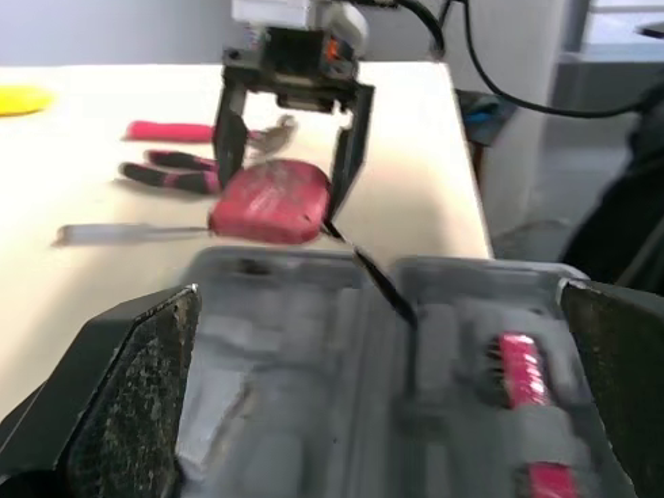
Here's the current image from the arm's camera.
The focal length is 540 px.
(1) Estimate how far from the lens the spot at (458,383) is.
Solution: 10.6 inches
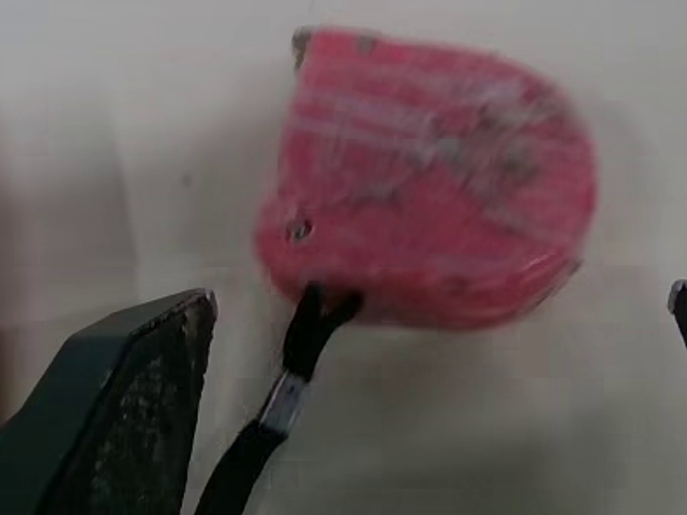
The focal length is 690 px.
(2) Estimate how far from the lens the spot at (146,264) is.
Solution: 4.8 inches
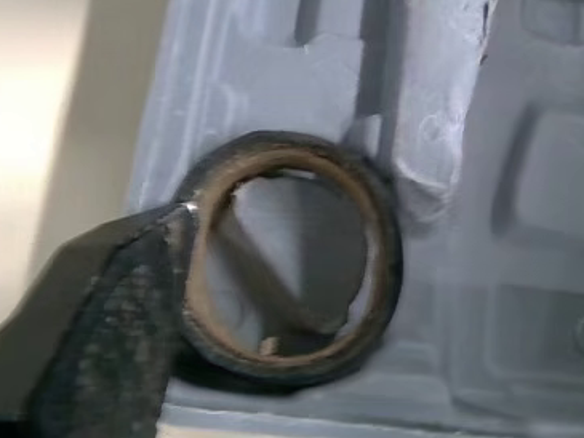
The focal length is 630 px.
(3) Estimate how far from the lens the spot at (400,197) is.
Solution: 4.7 inches
